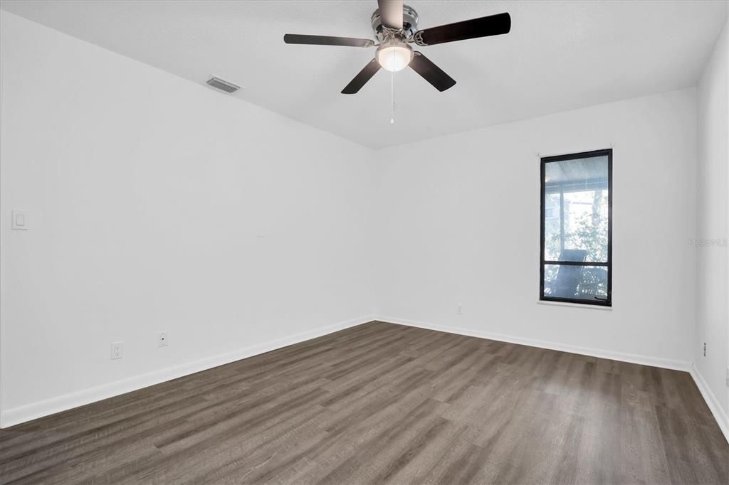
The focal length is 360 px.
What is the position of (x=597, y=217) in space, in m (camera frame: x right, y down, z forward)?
(2.60, -0.28, 3.97)

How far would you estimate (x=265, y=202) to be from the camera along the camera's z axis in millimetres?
4125

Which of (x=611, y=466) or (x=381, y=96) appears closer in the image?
(x=611, y=466)

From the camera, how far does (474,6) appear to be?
7.55ft

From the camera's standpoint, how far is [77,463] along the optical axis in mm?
1960

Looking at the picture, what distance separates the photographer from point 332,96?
374 centimetres

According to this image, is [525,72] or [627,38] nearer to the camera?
[627,38]

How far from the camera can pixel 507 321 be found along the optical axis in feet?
14.7

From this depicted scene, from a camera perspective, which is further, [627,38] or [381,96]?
[381,96]

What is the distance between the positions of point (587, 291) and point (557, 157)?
62.5 inches

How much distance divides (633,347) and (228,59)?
4.79 meters

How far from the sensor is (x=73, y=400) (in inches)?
103

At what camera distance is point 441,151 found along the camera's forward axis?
510 centimetres

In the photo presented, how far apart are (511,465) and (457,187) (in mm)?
3628

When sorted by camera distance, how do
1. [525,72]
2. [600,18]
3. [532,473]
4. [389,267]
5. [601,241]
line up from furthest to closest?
[389,267]
[601,241]
[525,72]
[600,18]
[532,473]

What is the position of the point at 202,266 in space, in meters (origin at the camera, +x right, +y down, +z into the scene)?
(-1.59, 0.23, 3.50)

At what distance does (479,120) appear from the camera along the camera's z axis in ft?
14.5

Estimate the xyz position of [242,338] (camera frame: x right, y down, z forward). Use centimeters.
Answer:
(-131, 104, 383)

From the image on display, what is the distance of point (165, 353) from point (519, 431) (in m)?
2.93

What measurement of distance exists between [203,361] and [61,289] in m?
1.34

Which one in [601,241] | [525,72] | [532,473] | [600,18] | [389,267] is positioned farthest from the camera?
[389,267]

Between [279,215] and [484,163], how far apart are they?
274 cm

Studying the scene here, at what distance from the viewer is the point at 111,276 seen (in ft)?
9.45
